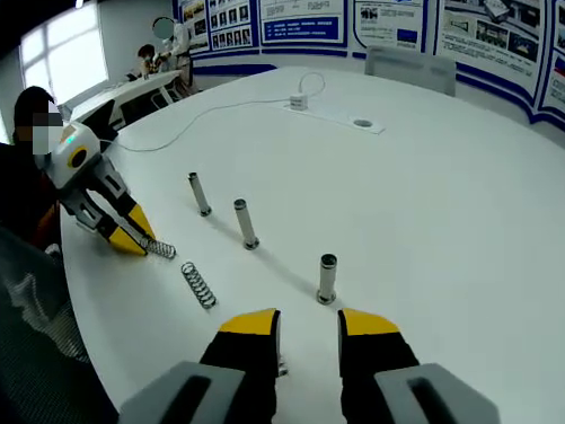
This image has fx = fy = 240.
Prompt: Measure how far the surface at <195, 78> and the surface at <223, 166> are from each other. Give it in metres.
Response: 4.388

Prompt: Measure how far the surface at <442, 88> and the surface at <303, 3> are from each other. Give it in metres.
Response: 1.910

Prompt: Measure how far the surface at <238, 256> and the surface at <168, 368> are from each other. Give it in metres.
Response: 0.135

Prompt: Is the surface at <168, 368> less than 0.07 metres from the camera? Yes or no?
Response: no

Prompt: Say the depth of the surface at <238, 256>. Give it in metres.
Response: 0.241

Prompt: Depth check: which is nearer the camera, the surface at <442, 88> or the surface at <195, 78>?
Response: surface at <442, 88>

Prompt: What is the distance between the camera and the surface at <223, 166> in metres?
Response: 0.375

